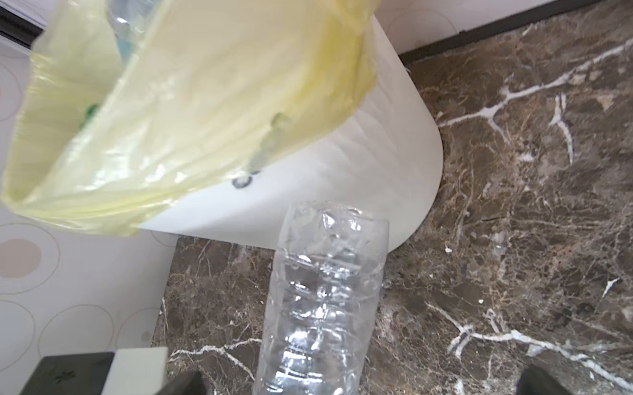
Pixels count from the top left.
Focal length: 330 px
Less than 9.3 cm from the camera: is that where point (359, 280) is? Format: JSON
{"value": false}
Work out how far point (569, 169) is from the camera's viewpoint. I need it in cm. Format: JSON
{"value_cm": 26.9}
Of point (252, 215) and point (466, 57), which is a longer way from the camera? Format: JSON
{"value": "point (466, 57)"}
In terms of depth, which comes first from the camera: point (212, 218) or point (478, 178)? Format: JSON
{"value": "point (212, 218)"}
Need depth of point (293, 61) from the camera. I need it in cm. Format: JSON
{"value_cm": 16.8}
